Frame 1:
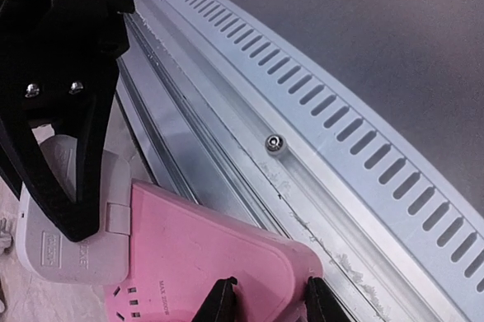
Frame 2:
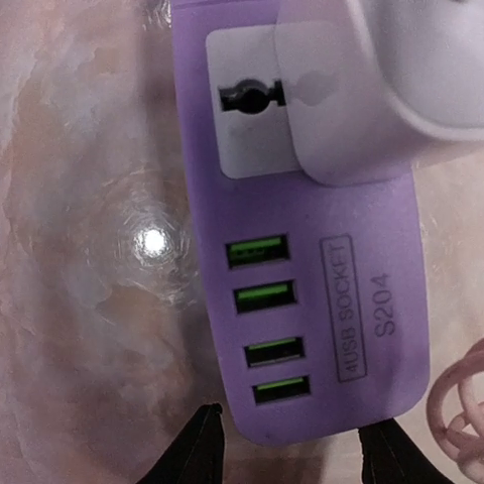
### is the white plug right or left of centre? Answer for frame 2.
Right

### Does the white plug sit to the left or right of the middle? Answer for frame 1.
Left

